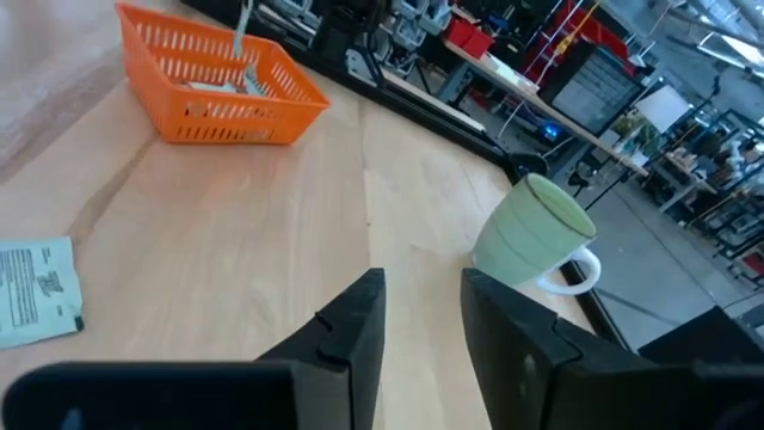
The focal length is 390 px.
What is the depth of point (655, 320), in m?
2.816
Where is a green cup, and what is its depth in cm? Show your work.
Position in the image: (540, 231)
Opposite edges: (493, 212), (599, 273)
Apparent span = sqrt((599 - 493)^2 + (273 - 212)^2) = 122 px
True span: about 11.3 cm
Distance = focal length * true span / apparent span = 390 * 11.3 / 122 = 36.1 cm
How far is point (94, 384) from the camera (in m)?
0.035
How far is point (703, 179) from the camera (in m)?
4.340
